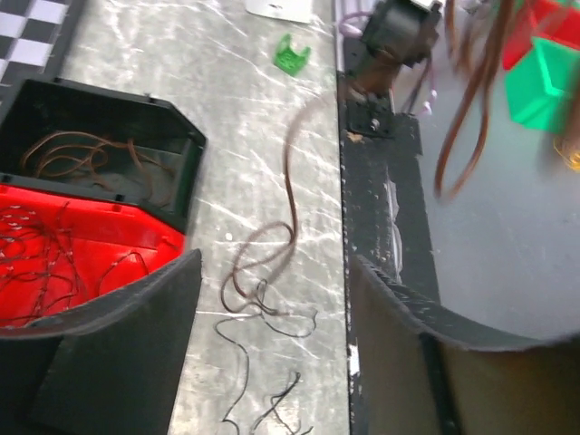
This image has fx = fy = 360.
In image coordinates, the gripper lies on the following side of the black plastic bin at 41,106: right.
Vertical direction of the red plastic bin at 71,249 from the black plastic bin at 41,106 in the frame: down
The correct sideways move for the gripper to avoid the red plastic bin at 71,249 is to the right.
